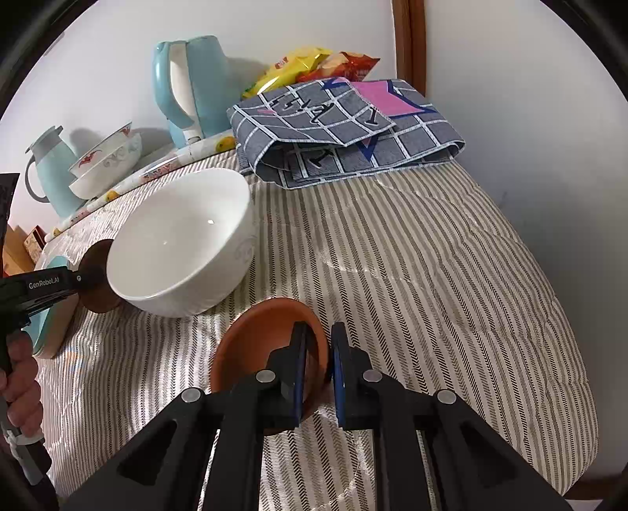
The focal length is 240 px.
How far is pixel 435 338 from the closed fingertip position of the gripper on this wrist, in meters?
0.073

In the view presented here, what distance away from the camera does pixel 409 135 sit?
0.237 m

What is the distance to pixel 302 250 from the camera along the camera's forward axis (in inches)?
7.42

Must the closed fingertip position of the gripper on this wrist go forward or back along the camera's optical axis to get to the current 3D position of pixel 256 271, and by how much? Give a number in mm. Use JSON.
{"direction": "forward", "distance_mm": 52}

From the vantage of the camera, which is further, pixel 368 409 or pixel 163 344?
pixel 163 344

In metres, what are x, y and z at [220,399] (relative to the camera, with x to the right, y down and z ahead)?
(-0.032, 0.043, 0.066)

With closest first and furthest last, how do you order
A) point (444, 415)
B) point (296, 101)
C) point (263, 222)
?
point (444, 415) < point (263, 222) < point (296, 101)

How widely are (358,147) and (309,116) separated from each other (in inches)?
3.01

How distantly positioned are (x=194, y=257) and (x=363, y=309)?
0.139 metres

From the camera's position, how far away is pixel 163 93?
212 mm

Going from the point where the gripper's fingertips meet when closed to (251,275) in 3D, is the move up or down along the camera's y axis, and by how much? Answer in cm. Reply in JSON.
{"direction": "up", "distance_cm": 3.1}

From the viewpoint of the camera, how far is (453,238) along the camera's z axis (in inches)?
7.09

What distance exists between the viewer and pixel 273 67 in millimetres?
334

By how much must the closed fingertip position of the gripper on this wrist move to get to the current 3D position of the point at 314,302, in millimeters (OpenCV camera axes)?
(-4, -13, 31)

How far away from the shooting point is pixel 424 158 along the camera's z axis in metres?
0.241

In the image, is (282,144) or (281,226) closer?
(281,226)

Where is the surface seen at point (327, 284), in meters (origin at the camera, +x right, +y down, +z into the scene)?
(0.006, 0.012, 0.167)

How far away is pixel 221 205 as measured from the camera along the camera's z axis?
0.176 metres

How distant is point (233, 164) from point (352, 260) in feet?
0.731

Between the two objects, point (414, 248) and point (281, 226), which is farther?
point (281, 226)

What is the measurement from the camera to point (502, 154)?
0.878ft

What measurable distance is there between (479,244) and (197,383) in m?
0.241

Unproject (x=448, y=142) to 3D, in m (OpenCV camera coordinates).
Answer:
(0.143, -0.138, 0.213)

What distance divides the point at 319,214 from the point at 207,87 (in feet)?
0.986

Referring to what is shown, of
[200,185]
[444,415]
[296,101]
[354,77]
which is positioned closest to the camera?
[444,415]

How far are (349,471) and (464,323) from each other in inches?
4.59

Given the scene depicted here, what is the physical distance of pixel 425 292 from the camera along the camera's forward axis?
15.5cm
